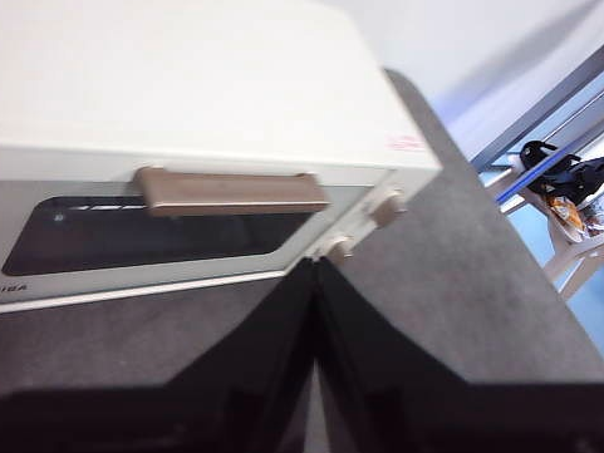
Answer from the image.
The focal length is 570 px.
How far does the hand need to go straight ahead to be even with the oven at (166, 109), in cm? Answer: The remaining forward travel before the fingers are even with the oven at (166, 109) is 20.9 cm.
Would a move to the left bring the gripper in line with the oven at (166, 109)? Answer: Yes
